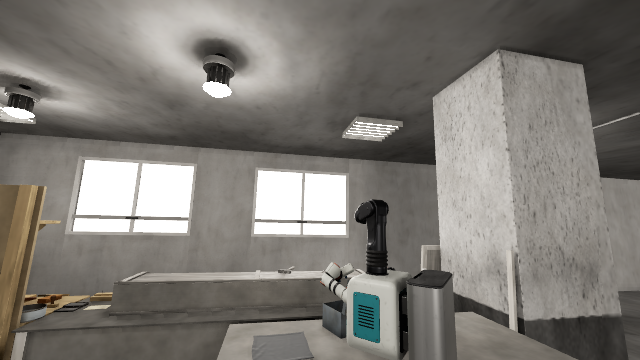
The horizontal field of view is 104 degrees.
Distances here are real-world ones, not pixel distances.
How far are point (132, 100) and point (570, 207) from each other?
4.02m

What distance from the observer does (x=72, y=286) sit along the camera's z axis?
3.83 metres

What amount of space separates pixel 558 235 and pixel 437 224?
3.71m

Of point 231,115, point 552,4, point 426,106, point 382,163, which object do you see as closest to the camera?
point 552,4

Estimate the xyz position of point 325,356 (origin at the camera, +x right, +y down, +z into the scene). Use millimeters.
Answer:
(25, 793, 1132)

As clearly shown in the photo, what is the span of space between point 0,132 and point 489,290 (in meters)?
6.73

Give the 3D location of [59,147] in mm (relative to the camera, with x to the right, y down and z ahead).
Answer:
(-4220, -526, 4078)

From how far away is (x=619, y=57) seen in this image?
6.088 feet

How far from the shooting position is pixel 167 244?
4174 millimetres

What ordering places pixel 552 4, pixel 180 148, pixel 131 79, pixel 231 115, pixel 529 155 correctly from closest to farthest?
1. pixel 552 4
2. pixel 529 155
3. pixel 131 79
4. pixel 231 115
5. pixel 180 148

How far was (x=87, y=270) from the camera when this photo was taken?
3.90m

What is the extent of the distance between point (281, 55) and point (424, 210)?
4.39 m

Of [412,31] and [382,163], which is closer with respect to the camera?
[412,31]

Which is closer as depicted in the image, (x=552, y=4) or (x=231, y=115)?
(x=552, y=4)

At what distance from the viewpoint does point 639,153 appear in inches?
166.01

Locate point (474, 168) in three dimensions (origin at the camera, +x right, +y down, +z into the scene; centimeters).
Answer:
(119.0, -8.9, 194.0)

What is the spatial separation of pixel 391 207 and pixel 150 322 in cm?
435.1

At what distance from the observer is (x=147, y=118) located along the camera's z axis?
323.5 centimetres

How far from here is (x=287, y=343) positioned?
1234mm

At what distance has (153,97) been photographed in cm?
266.0

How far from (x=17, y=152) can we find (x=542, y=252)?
21.858 feet

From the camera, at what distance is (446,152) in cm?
226.2

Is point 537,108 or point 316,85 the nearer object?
point 537,108
